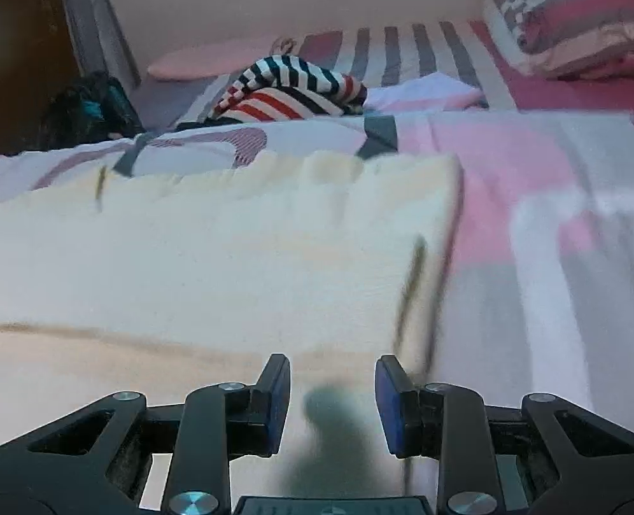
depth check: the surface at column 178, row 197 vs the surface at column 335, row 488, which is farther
the surface at column 178, row 197
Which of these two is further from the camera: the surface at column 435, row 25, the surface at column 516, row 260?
the surface at column 435, row 25
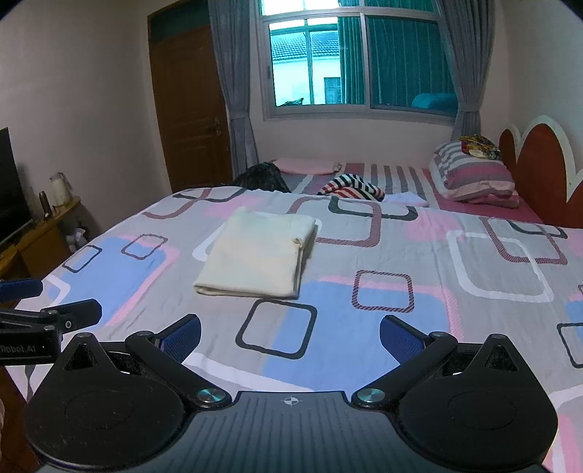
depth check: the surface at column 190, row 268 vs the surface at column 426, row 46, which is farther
the surface at column 426, row 46
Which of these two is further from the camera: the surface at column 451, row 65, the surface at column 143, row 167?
the surface at column 143, row 167
